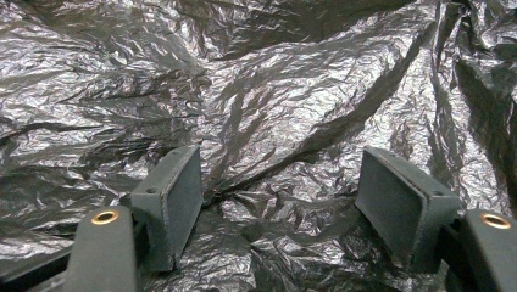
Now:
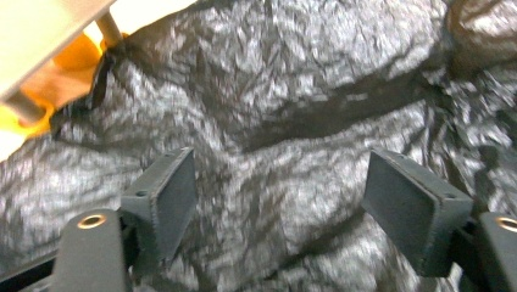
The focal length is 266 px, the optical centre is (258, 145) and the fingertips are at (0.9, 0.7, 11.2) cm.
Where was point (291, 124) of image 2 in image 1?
[282, 22]
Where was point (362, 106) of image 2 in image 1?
[365, 0]
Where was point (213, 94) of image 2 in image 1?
out of view
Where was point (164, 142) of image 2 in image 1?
[129, 35]
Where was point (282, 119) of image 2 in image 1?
[272, 16]
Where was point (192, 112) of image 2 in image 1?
[165, 11]
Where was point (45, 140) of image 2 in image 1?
out of view
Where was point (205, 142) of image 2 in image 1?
[180, 45]
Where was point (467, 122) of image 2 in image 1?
[482, 23]
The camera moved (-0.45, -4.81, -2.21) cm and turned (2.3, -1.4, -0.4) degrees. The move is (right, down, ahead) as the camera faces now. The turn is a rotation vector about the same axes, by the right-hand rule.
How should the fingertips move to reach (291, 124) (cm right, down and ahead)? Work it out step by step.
In image 1: (282, 22)
Lens distortion: small
Corrected for the turn = (282, 22) rotated by (-2.3, 1.4, 0.4) degrees = (289, 35)
Disparity in y = 35 - 124 = -89 px
Pixels from centre = 35 - 145 = -110 px
Depth = (focal length * move down - pixels from centre * move ahead) / disparity = (266 * (-4.81) - (-110) * (-2.21)) / (-89) = (-1279.46 - 243.1) / (-89) = -1522.56 / (-89) = 17.1 cm
Right of the camera = (x - centre x) * depth / focal length = (291 - 258) * 17.1 / 266 = 2.1 cm
Down from the camera = (y - centre y) * depth / focal length = (124 - 145) * 17.1 / 266 = -1.4 cm
From the fingertips = (right, down, depth) - fingertips = (2.1, -1.4, 17.1) - (0.9, 0.7, 11.2) = (1.2, -2.1, 5.9) cm
Between the fingers? no
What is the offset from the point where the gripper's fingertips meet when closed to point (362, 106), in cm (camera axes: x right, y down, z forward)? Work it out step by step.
In image 1: (365, 0)
Lens distortion: small
Corrected for the turn = (365, 0) rotated by (-2.3, 1.4, 0.4) degrees = (371, 13)
Disparity in y = 13 - 106 = -93 px
Pixels from centre = 13 - 145 = -132 px
Depth = (focal length * move down - pixels from centre * move ahead) / disparity = (266 * (-4.81) - (-132) * (-2.21)) / (-93) = (-1279.46 - 291.72) / (-93) = -1571.18 / (-93) = 16.9 cm
Right of the camera = (x - centre x) * depth / focal length = (362 - 258) * 16.9 / 266 = 6.6 cm
Down from the camera = (y - centre y) * depth / focal length = (106 - 145) * 16.9 / 266 = -2.5 cm
From the fingertips = (right, down, depth) - fingertips = (6.6, -2.5, 16.9) - (0.9, 0.7, 11.2) = (5.7, -3.2, 5.7) cm
Between the fingers? no
